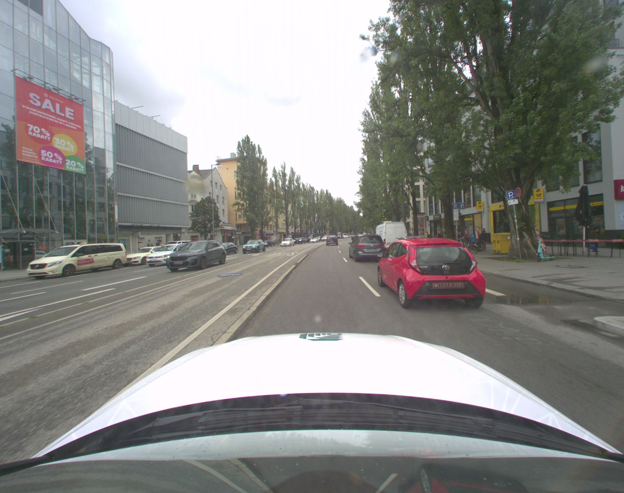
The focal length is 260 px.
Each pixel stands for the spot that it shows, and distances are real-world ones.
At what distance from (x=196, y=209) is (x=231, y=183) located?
78.8 ft

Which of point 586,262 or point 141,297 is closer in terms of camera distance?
point 141,297

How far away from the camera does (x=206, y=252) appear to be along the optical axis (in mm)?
14974

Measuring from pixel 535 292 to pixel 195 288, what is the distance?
890 centimetres

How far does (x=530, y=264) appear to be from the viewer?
10998 mm

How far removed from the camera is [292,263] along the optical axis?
44.8 ft

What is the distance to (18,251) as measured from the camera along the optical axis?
2423 cm

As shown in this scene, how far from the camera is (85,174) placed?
2588cm

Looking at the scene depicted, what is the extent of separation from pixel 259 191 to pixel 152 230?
2478cm

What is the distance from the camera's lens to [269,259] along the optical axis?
16.9m

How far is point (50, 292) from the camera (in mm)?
9255

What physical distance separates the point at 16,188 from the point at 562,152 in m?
39.5

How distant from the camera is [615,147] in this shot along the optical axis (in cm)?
1566

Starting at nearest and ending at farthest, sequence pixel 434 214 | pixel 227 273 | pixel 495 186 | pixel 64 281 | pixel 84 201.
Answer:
1. pixel 227 273
2. pixel 64 281
3. pixel 495 186
4. pixel 84 201
5. pixel 434 214

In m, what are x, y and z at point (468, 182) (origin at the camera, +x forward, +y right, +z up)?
(15.13, 9.25, 3.74)

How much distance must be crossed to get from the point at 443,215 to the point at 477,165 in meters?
6.81

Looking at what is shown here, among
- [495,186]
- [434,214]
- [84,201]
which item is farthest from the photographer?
[434,214]

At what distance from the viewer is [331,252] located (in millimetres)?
25168

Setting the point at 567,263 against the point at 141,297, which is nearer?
the point at 141,297

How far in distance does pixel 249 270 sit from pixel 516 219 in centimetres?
1240

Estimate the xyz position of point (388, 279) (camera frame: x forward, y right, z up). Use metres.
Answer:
(6.61, 1.94, -0.80)

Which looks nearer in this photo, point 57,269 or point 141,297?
point 141,297

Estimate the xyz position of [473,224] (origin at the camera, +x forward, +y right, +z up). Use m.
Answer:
(32.40, 20.31, 2.71)
